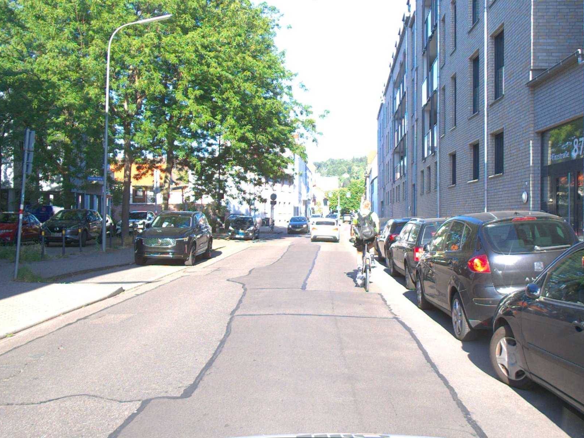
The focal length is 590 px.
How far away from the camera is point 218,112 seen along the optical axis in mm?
30857

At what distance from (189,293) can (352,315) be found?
4302 millimetres

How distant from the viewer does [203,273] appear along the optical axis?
55.2 ft

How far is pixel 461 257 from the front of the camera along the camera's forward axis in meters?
7.61

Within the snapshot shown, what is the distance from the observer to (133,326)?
8598mm

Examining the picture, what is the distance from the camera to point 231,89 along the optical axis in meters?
25.7

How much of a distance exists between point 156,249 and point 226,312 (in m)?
10.5

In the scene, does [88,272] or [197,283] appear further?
[88,272]

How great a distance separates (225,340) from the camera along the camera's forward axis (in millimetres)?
7422

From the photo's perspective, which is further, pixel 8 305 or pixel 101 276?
pixel 101 276

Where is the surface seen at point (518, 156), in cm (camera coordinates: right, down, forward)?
(604, -159, 1550)

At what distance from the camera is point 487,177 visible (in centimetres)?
1820

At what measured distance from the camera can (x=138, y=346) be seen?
23.4ft

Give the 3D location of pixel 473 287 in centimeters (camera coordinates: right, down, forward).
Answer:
(224, 80, 721)

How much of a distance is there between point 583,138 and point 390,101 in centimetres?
4607

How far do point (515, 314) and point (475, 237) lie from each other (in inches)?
83.7

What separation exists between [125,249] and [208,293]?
47.2 ft

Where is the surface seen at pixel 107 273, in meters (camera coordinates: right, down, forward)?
(-5.15, 1.46, 16.67)

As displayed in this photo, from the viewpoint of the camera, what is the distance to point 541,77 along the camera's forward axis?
13491mm

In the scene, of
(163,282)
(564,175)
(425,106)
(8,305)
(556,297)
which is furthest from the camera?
(425,106)

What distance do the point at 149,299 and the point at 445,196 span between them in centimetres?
1645

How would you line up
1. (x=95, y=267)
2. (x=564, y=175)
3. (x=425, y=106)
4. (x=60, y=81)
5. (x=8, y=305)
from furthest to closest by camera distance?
(x=425, y=106), (x=60, y=81), (x=95, y=267), (x=564, y=175), (x=8, y=305)

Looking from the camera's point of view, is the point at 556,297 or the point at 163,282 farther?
the point at 163,282
